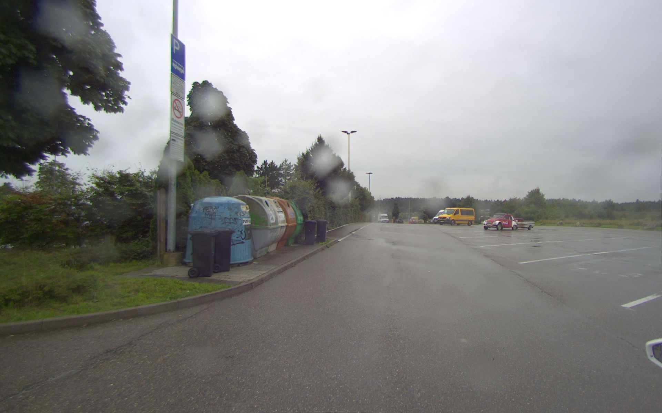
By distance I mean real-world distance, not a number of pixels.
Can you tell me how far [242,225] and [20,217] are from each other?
7.37 m

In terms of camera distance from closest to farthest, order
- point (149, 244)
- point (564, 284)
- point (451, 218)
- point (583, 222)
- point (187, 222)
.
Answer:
point (564, 284) < point (187, 222) < point (149, 244) < point (451, 218) < point (583, 222)

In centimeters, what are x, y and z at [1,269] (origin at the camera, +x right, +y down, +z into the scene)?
(-517, 92, 529)

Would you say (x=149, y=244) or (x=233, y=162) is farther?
(x=233, y=162)

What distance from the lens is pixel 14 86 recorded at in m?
5.97

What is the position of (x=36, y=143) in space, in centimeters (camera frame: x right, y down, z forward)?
(-539, -114, 616)

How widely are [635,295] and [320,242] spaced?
8.88 m

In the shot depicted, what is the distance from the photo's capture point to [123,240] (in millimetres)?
10058

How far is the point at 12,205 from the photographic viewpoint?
9376 mm

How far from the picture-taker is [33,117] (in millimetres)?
5506

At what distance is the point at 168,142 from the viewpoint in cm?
804

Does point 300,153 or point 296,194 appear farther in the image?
point 300,153

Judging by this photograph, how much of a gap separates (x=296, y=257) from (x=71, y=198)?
6.92 meters

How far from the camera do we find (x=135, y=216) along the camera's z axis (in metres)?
11.3

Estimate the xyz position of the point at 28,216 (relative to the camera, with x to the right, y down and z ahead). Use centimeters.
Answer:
(-843, 21, 937)

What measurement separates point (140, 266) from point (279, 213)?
4.23 metres

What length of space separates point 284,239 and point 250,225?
344cm

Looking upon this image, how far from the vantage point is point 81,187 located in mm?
10389

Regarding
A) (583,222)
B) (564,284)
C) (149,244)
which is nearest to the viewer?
(564,284)

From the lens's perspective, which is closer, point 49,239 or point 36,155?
point 36,155

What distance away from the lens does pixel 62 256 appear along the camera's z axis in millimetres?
7195

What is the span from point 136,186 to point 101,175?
1.02 m

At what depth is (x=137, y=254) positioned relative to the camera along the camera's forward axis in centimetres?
903
